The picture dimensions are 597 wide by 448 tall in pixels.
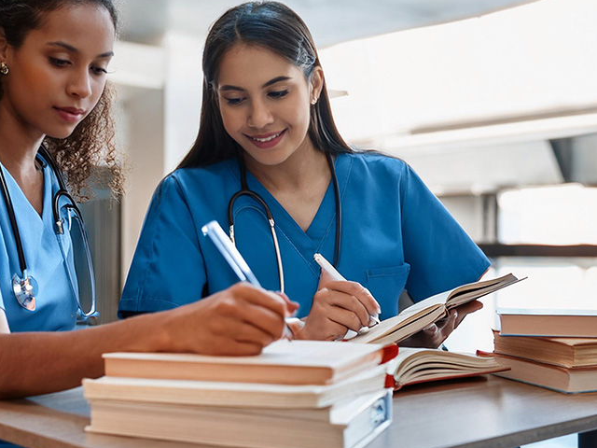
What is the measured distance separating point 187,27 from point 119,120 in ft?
13.9

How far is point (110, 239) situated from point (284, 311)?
5893 mm

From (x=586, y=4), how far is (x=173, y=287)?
482cm

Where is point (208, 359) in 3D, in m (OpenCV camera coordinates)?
(-0.08, 0.12, 0.70)

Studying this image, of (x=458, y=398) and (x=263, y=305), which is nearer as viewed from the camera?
(x=263, y=305)

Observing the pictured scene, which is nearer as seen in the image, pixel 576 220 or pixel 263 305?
pixel 263 305

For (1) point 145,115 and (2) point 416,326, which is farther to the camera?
(1) point 145,115

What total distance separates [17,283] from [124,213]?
5.41 metres

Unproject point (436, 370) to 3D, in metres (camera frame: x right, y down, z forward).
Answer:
(0.17, 0.18, 1.03)

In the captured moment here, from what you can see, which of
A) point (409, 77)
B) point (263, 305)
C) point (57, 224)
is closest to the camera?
point (263, 305)

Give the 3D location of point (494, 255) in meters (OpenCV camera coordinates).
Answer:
(0.80, 0.13, 3.42)

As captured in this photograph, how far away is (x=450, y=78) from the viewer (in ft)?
23.6

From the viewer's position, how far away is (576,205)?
800 centimetres

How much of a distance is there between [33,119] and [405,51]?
5540 mm

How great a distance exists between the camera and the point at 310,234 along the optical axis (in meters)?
1.48

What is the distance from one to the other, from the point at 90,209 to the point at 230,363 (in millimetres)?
6060

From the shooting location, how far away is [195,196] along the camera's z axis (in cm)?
148

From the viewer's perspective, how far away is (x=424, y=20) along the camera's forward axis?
5739 mm

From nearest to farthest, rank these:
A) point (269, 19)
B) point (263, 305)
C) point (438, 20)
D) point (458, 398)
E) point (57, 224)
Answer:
point (263, 305)
point (458, 398)
point (57, 224)
point (269, 19)
point (438, 20)

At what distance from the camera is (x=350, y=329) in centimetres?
109

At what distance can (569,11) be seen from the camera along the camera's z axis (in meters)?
5.58

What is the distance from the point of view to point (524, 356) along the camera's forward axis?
3.62 feet

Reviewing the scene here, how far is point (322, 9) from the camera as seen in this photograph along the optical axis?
5425 millimetres
